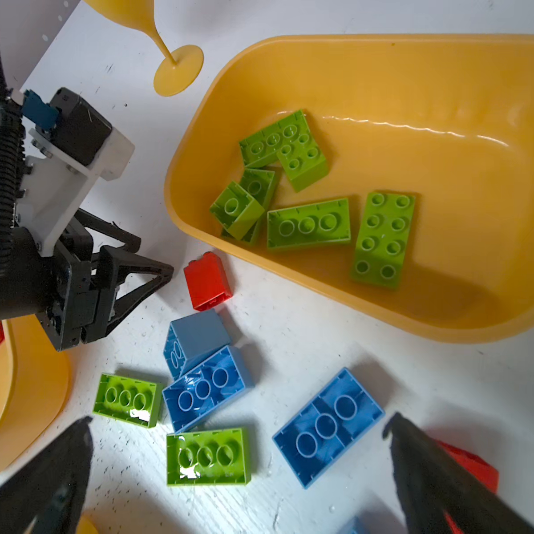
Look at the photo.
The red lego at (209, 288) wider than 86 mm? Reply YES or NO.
NO

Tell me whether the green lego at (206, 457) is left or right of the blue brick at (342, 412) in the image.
Left

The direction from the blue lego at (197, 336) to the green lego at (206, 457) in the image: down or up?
Down

